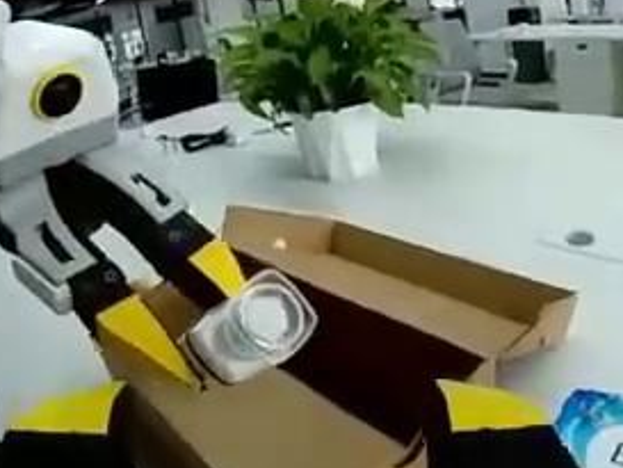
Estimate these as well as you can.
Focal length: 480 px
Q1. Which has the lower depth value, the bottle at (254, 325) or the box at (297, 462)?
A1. It looks like the bottle is nearer.

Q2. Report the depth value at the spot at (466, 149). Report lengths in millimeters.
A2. 890 mm from the camera.

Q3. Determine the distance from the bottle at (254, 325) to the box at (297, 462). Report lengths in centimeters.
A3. ~20 cm

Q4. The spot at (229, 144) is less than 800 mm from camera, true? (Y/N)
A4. N.

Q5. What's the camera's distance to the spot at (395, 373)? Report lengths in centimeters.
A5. It's 33 cm away.

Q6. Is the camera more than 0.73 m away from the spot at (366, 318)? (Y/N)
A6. N.

